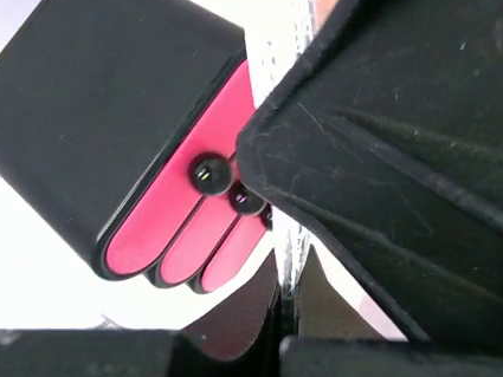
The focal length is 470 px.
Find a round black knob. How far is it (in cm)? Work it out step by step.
Location: (212, 176)
Edge pixels: (211, 153), (211, 195)
Size in the image = 195 − 153 = 42 px
Physical size ≈ 2.8 cm
Depth = focal length × physical size ÷ size in the image = 470 × 2.8 ÷ 42 = 31.3 cm
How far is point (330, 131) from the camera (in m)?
0.08
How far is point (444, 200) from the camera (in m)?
0.07
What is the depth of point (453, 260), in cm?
6.8
